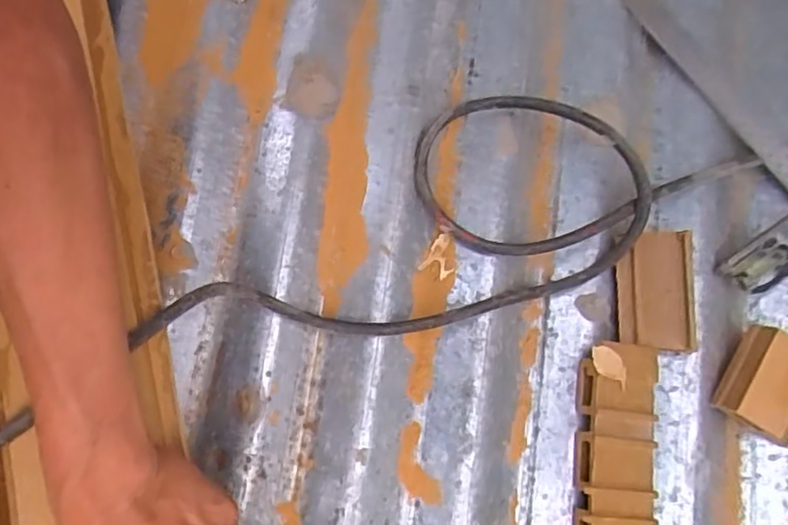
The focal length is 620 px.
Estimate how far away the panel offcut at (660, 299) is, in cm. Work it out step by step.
Edge pixels: (653, 230), (657, 351)
Physical size ≈ 8.6 cm
Apparent size = √((657 − 653)² + (351 − 230)²) = 121 px
Distance from the camera = focal length × physical size ÷ apparent size = 620 × 8.6 ÷ 121 = 44.1 cm
